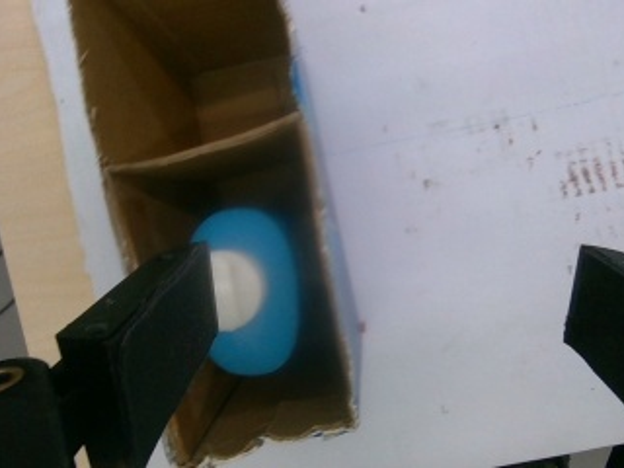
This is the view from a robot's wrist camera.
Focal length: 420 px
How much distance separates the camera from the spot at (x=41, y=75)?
Relative to the camera, the spot at (x=41, y=75) sits at a depth of 15.6 inches.
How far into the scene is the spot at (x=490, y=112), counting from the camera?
In this image, the depth of the spot at (x=490, y=112) is roughly 13.6 inches.
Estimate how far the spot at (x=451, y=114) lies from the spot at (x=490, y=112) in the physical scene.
A straight line from the spot at (x=490, y=112) to the spot at (x=451, y=114) would be 1.3 inches long.
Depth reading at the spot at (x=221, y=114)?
The spot at (x=221, y=114) has a depth from the camera of 14.3 inches.
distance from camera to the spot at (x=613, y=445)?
The distance from the camera to the spot at (x=613, y=445) is 13.8 inches.
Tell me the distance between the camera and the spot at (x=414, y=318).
The estimated depth of the spot at (x=414, y=318) from the camera is 14.2 inches.
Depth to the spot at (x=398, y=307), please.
In camera coordinates, the spot at (x=398, y=307) has a depth of 14.2 inches.
